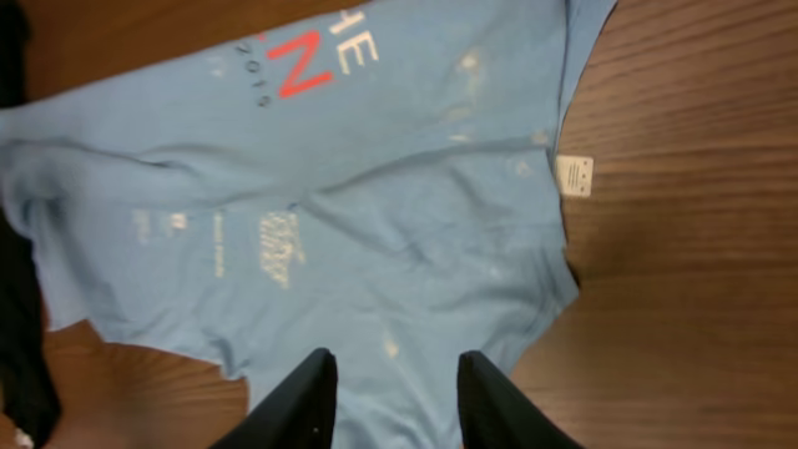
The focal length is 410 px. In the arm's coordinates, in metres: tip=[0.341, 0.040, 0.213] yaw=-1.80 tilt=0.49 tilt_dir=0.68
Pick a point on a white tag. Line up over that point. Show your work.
White tag: pixel (575, 166)
Where the gripper would land: (513, 235)
Gap right in the image ≈ 0.038 m
Gap up in the image ≈ 0.050 m
Image right, in the arm's axes = (cos(yaw), sin(yaw)) = (cos(-1.80), sin(-1.80)) = (-0.227, -0.974)
Image up, in the arm's axes = (-sin(yaw), cos(yaw)) = (0.974, -0.227)
Move = gap right × image right + gap up × image up = 0.038 × (-0.227, -0.974) + 0.050 × (0.974, -0.227) = (0.040, -0.048) m
Target = tip + move = (0.341, 0.040) + (0.040, -0.048) = (0.381, -0.008) m
Length of the move = √(0.040² + (-0.048)²) = 0.062 m
Lined up to begin with (within 0.02 m)? 0.062 ≥ 0.02, so no
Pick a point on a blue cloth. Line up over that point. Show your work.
Blue cloth: pixel (281, 198)
Where the gripper would land: (513, 235)
Gap right in the image ≈ -0.211 m
Gap up in the image ≈ 0.019 m
Image right, in the arm's axes = (cos(yaw), sin(yaw)) = (cos(-1.80), sin(-1.80)) = (-0.227, -0.974)
Image up, in the arm's axes = (-sin(yaw), cos(yaw)) = (0.974, -0.227)
Move = gap right × image right + gap up × image up = -0.211 × (-0.227, -0.974) + 0.019 × (0.974, -0.227) = (0.066, 0.201) m
Target = tip + move = (0.341, 0.040) + (0.066, 0.201) = (0.407, 0.241) m
Length of the move = √(0.066² + 0.201²) = 0.212 m
Lined up to begin with (within 0.02 m)? 0.212 ≥ 0.02, so no
